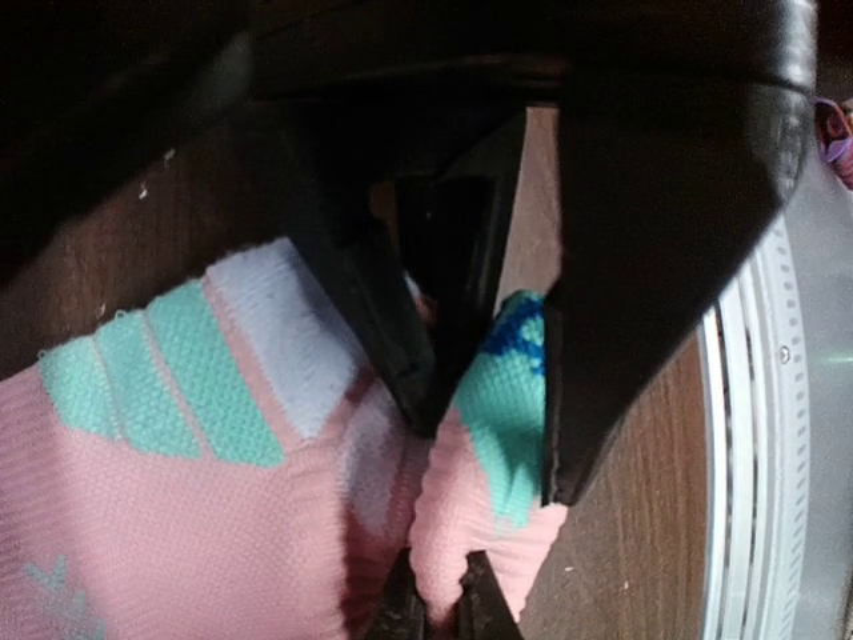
Prompt: How far left/right must the TCP travel to sit in line with the sock near (211, 466)? (Unit: centimeters) Round it. Say it as you would aloud.
Response: left five centimetres

Prompt: From the wrist camera's point of view, how high or low is the sock near (211, 466) relative to the gripper's aim? (Unit: centimeters) Round it. Say it as you would aloud.
Response: up three centimetres

Prompt: Please tell me the depth of the sock near (211, 466) as seen from the camera. (Unit: centimeters) Round it. Say it as you would aloud.
Response: eight centimetres

